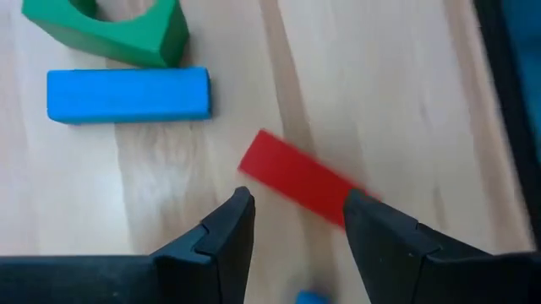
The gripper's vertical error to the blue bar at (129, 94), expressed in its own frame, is 1.5 in up.
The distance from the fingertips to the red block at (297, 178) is 1.6 in.
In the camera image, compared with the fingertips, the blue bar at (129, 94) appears higher.
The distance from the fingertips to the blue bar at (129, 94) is 3.8 in.
